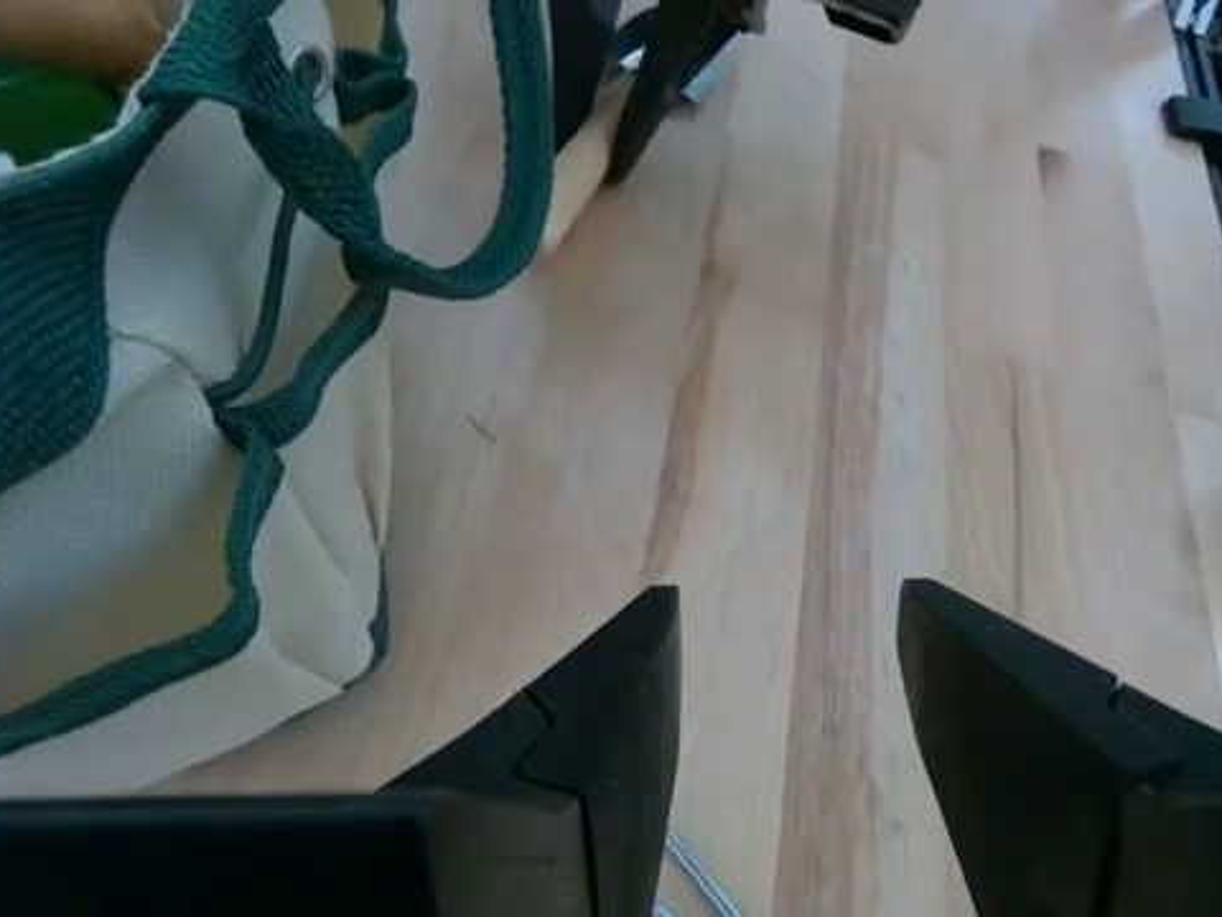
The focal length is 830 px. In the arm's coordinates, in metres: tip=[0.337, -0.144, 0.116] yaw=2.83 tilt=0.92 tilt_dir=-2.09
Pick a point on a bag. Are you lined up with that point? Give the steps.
Bag: at (166, 294)
Going straight down, the gripper lands at: (625, 775)
Offset right in the image ≈ -0.083 m
Offset up in the image ≈ 0.032 m
Image right, in the arm's axes = (cos(yaw), sin(yaw)) = (cos(2.83), sin(2.83)) = (-0.952, 0.307)
Image up, in the arm's axes = (-sin(yaw), cos(yaw)) = (-0.307, -0.952)
Move = offset right · image right + offset up · image up = -0.083 · (-0.952, 0.307) + 0.032 · (-0.307, -0.952) = (0.069, -0.056) m
New position = tip + move = (0.337, -0.144) + (0.069, -0.056) = (0.406, -0.200) m
Distance to move = √(0.069² + (-0.056)²) = 0.089 m
Lined up (within 0.02 m)? 0.089 ≥ 0.02, so no
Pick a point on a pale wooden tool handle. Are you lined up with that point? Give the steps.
Pale wooden tool handle: at (584, 156)
Going straight down, the gripper lands at: (625, 775)
Offset right in the image ≈ -0.029 m
Offset up in the image ≈ 0.204 m
Image right, in the arm's axes = (cos(yaw), sin(yaw)) = (cos(2.83), sin(2.83)) = (-0.952, 0.307)
Image up, in the arm's axes = (-sin(yaw), cos(yaw)) = (-0.307, -0.952)
Move = offset right · image right + offset up · image up = -0.029 · (-0.952, 0.307) + 0.204 · (-0.307, -0.952) = (-0.035, -0.203) m
New position = tip + move = (0.337, -0.144) + (-0.035, -0.203) = (0.302, -0.347) m
Distance to move = √((-0.035)² + (-0.203)²) = 0.206 m
Lined up (within 0.02 m)? 0.206 ≥ 0.02, so no
